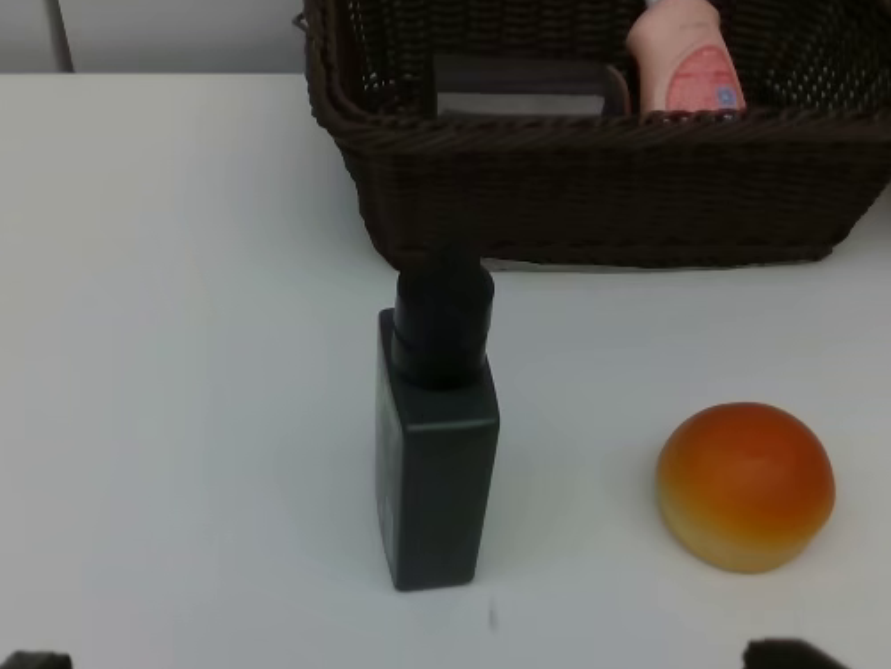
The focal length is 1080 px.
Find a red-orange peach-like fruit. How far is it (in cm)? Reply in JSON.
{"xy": [746, 484], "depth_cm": 41.6}
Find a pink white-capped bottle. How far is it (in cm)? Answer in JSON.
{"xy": [682, 61], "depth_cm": 54.8}
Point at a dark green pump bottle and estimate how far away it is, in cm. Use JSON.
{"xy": [440, 447], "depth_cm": 35.8}
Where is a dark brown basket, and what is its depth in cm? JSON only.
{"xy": [596, 200], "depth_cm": 49.5}
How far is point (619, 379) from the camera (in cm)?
50.3
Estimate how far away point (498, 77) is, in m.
0.482
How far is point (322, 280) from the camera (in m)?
0.539
